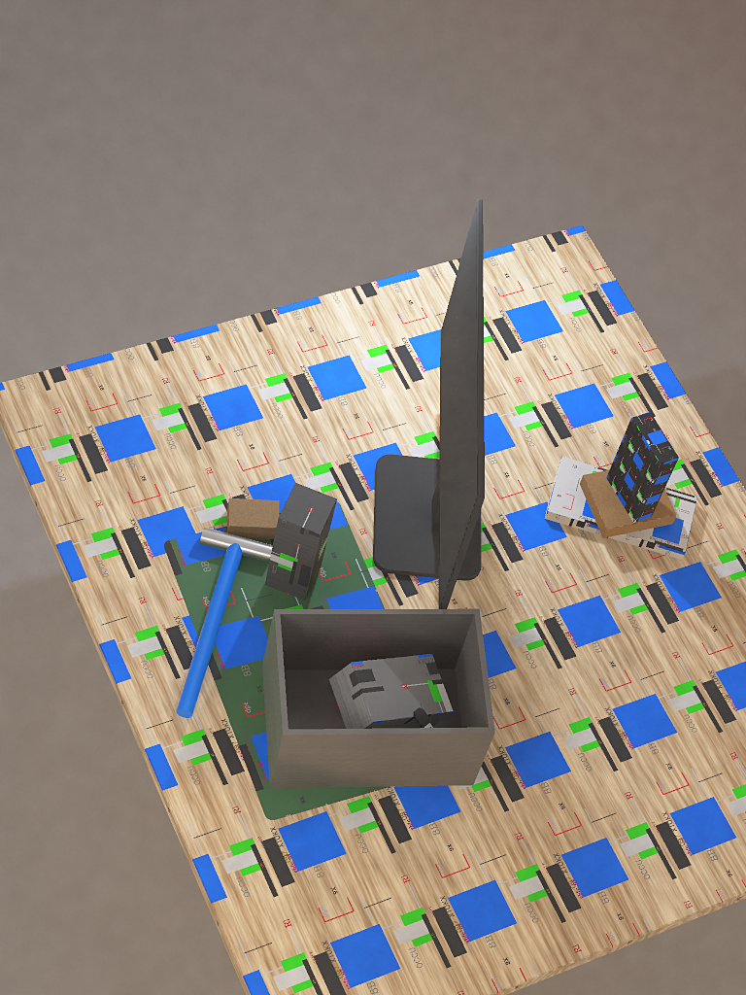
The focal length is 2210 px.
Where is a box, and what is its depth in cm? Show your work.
Position in the image: (253, 518)
Opposite edges: (252, 537), (254, 499)
Span in the image = sqrt((254 - 252)^2 + (537 - 499)^2) = 38 px
True span: about 5.9 cm
Distance from the camera = focal length * true span / span in the image = 2210 * 5.9 / 38 = 343.1 cm
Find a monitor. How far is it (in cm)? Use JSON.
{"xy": [460, 482], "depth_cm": 312.8}
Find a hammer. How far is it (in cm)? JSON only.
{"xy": [217, 607], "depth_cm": 330.9}
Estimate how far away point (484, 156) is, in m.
5.132
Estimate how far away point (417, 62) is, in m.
5.267
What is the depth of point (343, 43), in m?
5.267
